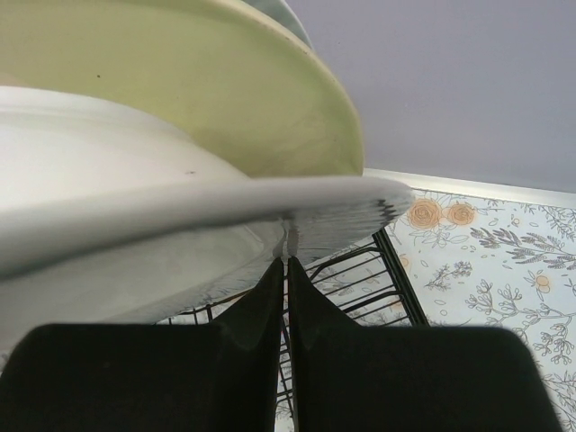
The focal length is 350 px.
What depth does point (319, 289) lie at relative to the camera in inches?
16.75

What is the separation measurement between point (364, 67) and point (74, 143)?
1.001ft

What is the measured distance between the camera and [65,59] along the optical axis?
0.095m

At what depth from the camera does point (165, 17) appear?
0.301ft

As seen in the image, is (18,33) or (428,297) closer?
(18,33)

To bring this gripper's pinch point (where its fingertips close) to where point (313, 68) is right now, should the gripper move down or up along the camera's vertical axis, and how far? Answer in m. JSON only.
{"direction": "up", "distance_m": 0.067}

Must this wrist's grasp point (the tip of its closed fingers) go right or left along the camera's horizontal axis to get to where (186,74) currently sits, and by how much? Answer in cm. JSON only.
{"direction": "left", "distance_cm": 3.0}

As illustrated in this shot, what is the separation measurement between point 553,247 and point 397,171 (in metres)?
0.188

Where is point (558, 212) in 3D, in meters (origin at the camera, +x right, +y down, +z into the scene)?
(0.291, -0.008, 0.377)

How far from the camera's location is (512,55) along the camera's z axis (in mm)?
272

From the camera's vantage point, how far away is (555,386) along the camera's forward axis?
324 mm

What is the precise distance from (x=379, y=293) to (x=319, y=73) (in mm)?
332

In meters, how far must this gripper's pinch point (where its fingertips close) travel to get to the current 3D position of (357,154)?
0.057

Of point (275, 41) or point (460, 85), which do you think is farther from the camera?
point (460, 85)

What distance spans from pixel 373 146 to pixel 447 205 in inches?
4.41

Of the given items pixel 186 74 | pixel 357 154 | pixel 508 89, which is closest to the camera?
pixel 186 74

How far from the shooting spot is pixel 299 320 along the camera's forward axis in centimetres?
8.1

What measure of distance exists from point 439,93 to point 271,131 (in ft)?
0.847

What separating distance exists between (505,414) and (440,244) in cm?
40.6

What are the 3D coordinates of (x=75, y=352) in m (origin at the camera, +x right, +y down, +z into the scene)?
(-0.020, 0.012, 0.033)

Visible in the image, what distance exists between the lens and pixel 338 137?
0.142 metres

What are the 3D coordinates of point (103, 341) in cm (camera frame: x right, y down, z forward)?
(-1.8, 1.2, 3.3)

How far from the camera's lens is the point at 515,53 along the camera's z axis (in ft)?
0.889

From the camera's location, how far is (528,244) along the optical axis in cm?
37.5

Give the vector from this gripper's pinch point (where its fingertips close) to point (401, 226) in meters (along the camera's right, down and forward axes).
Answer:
(0.137, -0.011, 0.274)

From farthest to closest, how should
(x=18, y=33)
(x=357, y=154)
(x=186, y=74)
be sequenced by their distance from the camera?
(x=357, y=154)
(x=186, y=74)
(x=18, y=33)
